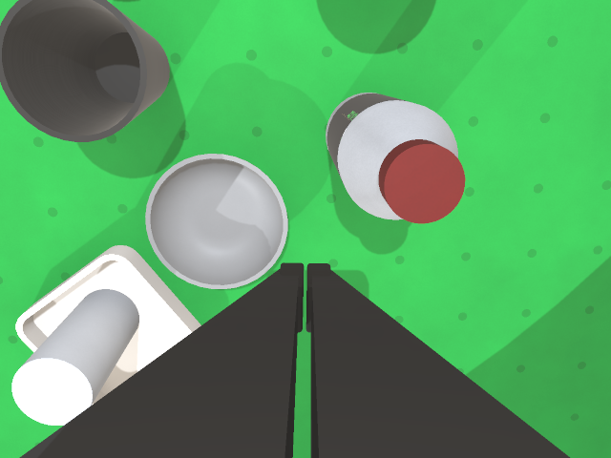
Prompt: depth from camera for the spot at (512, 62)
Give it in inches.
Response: 12.5 inches.

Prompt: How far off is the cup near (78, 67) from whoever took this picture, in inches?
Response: 11.4 inches.

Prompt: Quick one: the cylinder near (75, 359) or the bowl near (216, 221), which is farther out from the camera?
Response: The bowl.

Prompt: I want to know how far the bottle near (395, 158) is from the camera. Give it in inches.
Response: 7.2 inches.

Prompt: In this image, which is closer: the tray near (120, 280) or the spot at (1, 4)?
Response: The spot at (1, 4).

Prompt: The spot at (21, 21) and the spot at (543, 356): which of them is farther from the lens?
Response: The spot at (543, 356).

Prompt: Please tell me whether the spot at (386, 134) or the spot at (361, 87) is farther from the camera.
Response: The spot at (361, 87).

